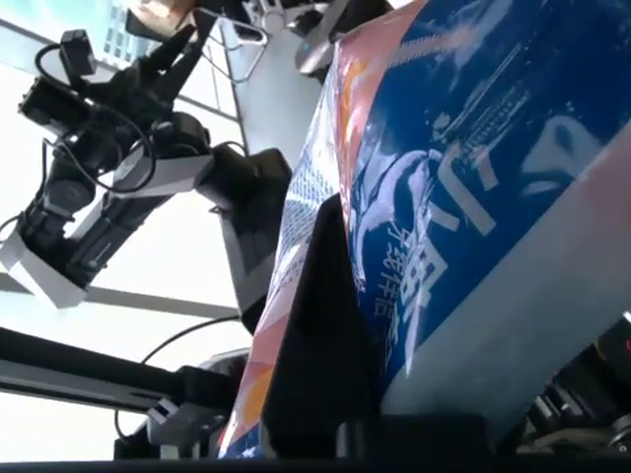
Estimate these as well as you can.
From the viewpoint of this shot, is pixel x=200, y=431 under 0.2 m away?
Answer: No.
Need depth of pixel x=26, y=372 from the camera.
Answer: Depth: 0.308 m.
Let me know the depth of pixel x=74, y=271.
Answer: That's 0.644 m.
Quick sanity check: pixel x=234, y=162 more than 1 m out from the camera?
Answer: No.
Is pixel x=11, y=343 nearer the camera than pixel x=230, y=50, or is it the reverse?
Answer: Pixel x=11, y=343 is closer to the camera.
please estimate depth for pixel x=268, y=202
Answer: 0.649 m or so.
